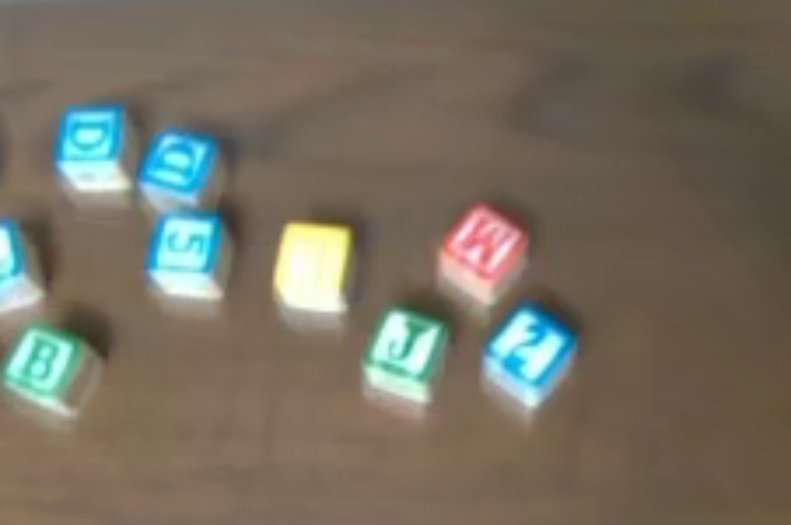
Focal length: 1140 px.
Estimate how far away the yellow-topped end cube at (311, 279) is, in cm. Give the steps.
True size ≈ 4.0 cm
Endpoints: (309, 314), (316, 227)
Size in pixels = √((316 - 309)² + (314 - 227)²) = 87 px
Distance from the camera = focal length × true size / size in pixels = 1140 × 4.0 / 87 = 52.4 cm
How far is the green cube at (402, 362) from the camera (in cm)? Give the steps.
True size ≈ 4.0 cm
Endpoints: (391, 398), (419, 315)
Size in pixels = √((419 - 391)² + (398 - 315)²) = 88 px
Distance from the camera = focal length × true size / size in pixels = 1140 × 4.0 / 88 = 51.8 cm
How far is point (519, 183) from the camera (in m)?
0.56
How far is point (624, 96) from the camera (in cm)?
57.2
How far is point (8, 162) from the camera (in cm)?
58.1
